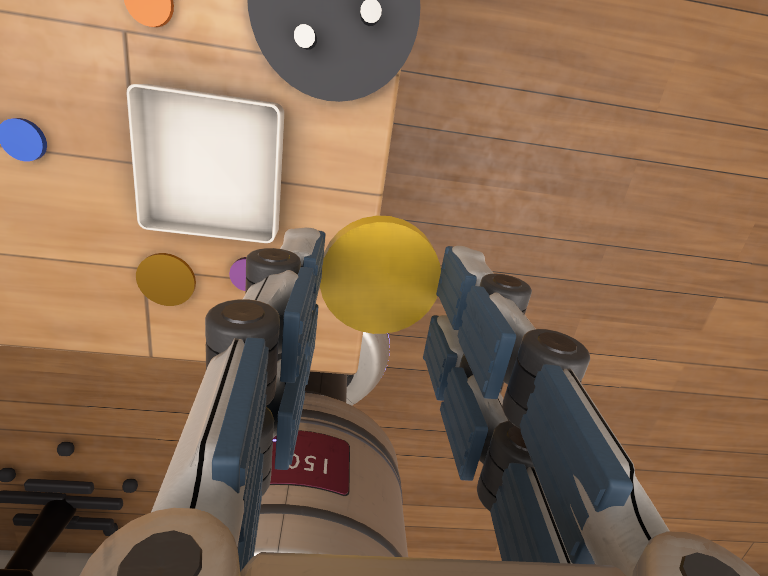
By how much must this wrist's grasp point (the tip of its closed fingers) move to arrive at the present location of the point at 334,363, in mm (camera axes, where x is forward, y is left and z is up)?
(483, 68, -94)

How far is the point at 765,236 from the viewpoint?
1.413 metres

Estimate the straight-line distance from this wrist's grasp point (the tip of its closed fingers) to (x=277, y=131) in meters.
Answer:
0.379

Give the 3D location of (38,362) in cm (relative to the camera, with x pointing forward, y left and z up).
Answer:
(144.7, 111.3, -24.0)

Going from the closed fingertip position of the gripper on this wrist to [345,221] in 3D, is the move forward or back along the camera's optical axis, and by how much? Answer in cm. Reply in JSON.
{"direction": "forward", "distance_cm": 39.8}

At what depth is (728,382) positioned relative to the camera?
65.07 inches

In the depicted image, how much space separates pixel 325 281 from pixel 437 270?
0.040 m

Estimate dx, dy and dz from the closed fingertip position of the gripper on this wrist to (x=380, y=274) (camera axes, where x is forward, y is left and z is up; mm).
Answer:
(12, 0, 17)

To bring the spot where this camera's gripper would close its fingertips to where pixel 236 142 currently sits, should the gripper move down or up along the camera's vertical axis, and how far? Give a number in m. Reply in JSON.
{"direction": "up", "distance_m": 0.174}

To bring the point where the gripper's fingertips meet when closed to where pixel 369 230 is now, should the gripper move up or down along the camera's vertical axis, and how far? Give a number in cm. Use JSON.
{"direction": "up", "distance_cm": 3.2}

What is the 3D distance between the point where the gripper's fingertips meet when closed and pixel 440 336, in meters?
0.023

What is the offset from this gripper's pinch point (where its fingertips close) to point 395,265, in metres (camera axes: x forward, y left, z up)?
(0.011, -0.005, 0.020)

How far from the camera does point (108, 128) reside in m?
0.488

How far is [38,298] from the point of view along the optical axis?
1.853ft

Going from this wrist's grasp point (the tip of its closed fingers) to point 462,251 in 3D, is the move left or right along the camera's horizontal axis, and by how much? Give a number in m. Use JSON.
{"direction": "right", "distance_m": 0.028}

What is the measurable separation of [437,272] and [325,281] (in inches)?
1.59

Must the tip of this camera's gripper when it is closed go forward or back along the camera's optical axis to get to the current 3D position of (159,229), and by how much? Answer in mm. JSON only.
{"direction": "forward", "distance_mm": 354}

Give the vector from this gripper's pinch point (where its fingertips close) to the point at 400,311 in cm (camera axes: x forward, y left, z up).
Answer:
(1.9, -0.7, 0.3)

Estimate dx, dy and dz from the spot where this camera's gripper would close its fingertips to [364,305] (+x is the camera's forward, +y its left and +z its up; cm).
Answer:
(1.7, 0.6, 0.6)

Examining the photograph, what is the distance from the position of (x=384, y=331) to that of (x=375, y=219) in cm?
4.3
